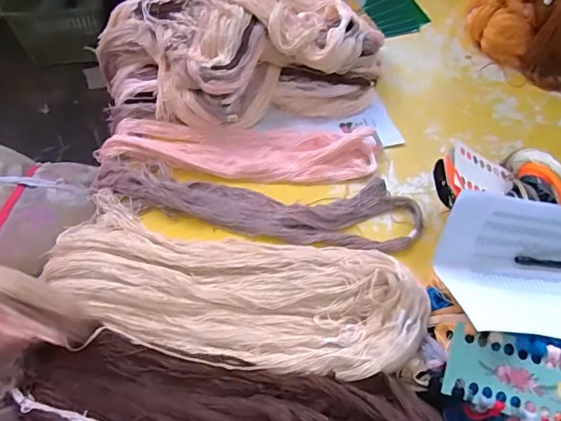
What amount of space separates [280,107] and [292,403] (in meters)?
0.438

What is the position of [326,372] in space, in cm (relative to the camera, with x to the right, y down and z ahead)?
(5.1, 18.0, 53.3)

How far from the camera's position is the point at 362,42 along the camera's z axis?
0.758 meters

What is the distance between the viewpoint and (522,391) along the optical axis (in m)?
0.485

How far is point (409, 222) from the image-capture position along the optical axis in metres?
0.679

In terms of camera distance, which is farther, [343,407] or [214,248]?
[214,248]

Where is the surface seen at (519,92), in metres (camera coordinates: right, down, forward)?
(0.418, -0.206, 0.847)

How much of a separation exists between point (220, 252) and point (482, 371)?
1.054ft

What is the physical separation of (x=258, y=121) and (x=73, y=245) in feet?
1.074

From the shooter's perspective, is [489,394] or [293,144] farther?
[293,144]

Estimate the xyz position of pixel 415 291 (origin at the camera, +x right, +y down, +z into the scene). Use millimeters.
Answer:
(160, 96, 570)

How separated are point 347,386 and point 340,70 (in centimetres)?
47.1

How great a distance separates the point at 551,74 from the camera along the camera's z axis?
2.829 feet

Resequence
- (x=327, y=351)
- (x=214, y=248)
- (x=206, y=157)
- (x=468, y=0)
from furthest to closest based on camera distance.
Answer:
(x=468, y=0) > (x=206, y=157) > (x=214, y=248) > (x=327, y=351)

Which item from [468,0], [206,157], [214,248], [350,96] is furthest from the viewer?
[468,0]

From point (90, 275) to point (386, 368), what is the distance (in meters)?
0.356

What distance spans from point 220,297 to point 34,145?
43.90 inches

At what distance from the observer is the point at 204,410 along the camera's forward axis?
1.644 feet

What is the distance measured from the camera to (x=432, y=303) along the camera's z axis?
602 millimetres

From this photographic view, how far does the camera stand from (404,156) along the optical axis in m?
0.745

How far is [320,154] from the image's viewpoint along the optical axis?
71.2 centimetres

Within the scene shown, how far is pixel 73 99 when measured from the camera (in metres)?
1.499

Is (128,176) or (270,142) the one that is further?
(270,142)
